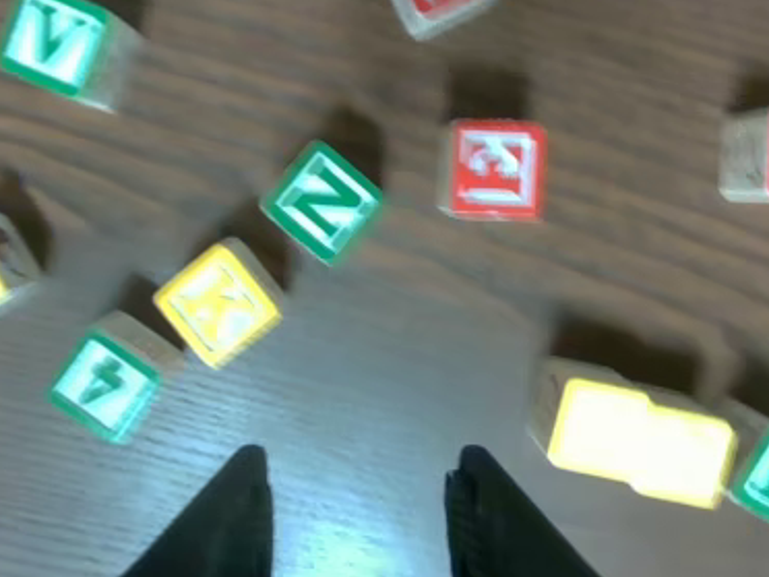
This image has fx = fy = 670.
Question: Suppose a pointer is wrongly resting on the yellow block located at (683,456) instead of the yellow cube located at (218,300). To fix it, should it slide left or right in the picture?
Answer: left

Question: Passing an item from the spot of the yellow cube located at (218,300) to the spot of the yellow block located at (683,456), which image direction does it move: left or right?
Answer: right

